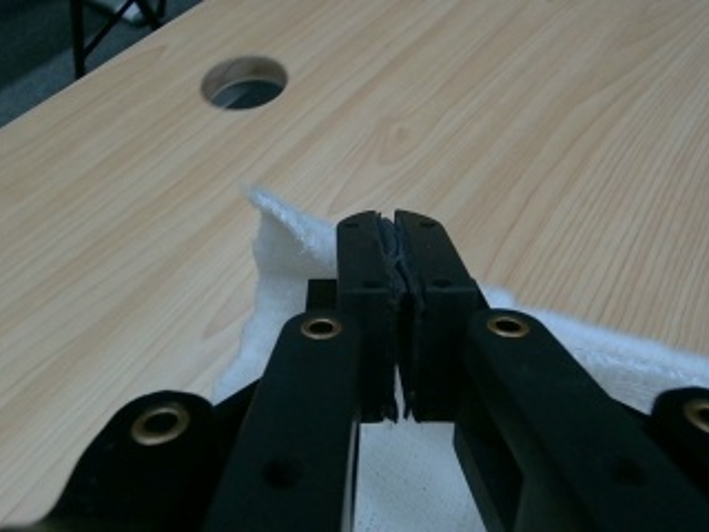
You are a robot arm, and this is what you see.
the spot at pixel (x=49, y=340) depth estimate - 189 mm
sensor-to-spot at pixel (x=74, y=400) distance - 176 mm
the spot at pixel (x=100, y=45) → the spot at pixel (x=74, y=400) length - 1494 mm
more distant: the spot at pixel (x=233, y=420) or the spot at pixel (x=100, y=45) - The spot at pixel (x=100, y=45)
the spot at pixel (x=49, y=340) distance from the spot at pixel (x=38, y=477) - 53 mm
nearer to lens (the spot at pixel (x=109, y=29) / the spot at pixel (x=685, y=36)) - The spot at pixel (x=685, y=36)
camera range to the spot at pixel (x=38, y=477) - 161 mm
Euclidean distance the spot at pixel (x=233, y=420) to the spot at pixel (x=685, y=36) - 340 mm
